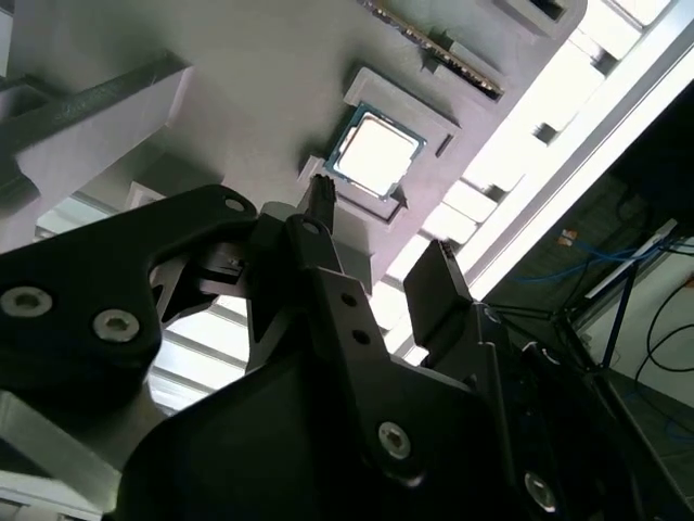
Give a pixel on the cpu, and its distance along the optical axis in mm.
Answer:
(374,152), 208 mm

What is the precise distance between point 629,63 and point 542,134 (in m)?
0.048

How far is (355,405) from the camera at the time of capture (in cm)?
6.6

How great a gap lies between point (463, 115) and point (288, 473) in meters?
0.192

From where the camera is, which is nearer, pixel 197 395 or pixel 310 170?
pixel 310 170

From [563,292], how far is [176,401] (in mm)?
1288

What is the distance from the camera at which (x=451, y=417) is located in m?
0.080

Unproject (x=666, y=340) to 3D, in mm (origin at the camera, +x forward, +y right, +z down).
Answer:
(1262, 953, 245)

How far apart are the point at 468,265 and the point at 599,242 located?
117.6 cm

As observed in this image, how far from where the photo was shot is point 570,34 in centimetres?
19.0

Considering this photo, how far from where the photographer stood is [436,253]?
0.493 feet

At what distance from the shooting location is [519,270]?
1305 millimetres

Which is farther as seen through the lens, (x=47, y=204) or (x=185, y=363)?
(x=185, y=363)

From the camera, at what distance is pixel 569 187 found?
238 millimetres

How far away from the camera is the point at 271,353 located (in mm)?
97

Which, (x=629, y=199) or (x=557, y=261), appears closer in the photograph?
(x=629, y=199)

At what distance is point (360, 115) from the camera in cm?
20.1

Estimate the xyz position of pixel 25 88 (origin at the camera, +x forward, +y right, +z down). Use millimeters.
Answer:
(195, -147, -78)
